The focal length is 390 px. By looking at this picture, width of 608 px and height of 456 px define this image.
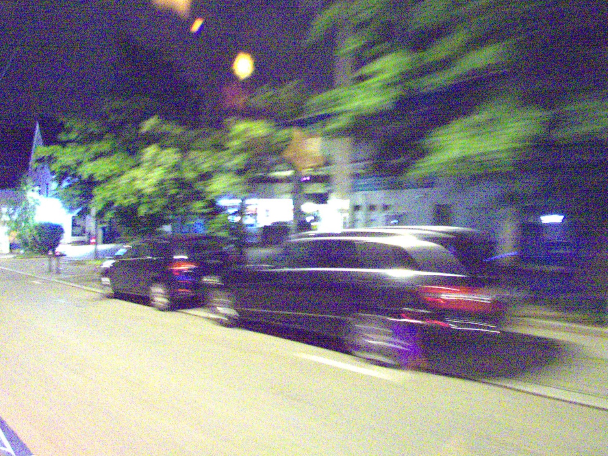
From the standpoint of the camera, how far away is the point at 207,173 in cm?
1225

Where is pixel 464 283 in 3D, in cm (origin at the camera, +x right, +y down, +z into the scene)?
(156, 53, 381)

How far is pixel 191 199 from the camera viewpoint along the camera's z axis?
12378 mm

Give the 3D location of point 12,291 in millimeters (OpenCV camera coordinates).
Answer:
(-8201, 1742, 11096)

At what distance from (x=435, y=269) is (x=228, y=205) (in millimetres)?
8728

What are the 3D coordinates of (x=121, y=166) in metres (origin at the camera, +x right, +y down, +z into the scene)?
(-6.42, -2.10, 13.91)

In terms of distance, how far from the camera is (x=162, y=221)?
16.2 m

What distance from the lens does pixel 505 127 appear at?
5258 mm

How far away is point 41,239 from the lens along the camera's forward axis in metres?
28.2

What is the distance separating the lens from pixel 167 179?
40.5 feet

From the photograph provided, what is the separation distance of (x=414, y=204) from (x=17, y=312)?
18769mm

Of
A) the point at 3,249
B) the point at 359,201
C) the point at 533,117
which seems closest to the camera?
the point at 533,117

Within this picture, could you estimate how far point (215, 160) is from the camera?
1059cm

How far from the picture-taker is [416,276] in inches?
163

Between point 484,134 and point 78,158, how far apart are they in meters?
13.9

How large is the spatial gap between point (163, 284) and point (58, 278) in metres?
8.69

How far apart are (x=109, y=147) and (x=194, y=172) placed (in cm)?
459

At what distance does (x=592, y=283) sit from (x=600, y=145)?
238 centimetres

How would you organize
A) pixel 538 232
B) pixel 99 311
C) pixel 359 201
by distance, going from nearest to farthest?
pixel 538 232 → pixel 99 311 → pixel 359 201

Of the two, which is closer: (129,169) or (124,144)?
(129,169)

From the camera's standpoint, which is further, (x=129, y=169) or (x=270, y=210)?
(x=129, y=169)

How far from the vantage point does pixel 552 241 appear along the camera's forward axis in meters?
12.8

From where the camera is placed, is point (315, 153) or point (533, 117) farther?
point (315, 153)
